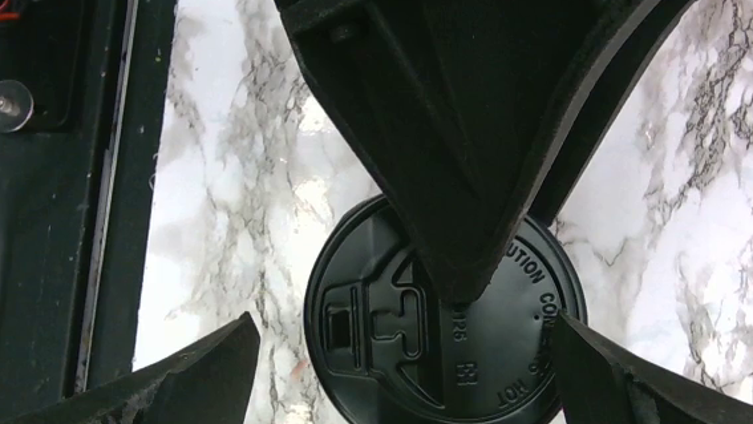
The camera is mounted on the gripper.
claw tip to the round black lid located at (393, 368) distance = 1.2 centimeters.
